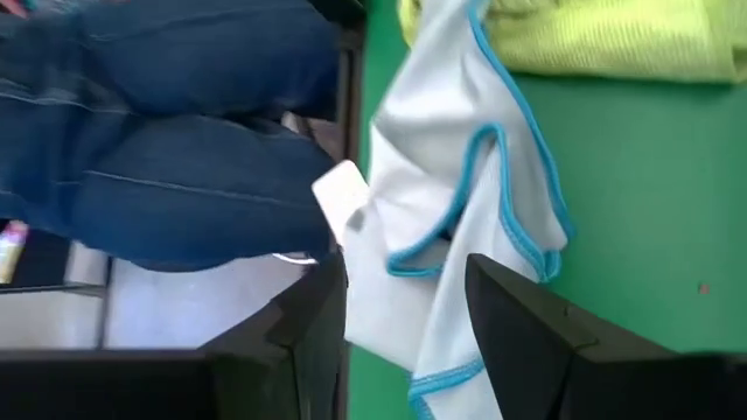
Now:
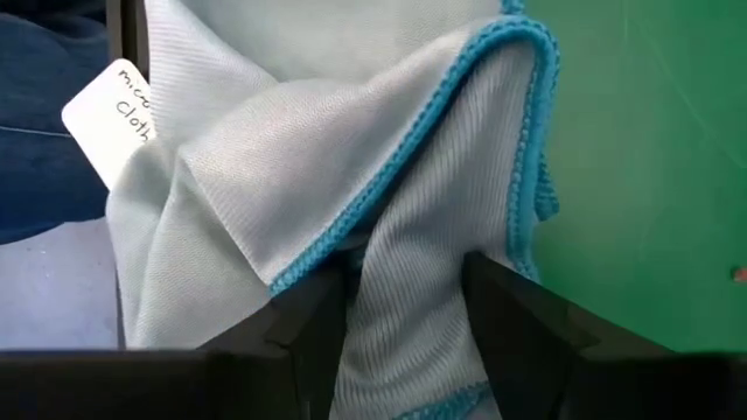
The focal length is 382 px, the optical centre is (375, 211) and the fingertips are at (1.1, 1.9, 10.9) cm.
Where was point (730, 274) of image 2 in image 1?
[697, 288]
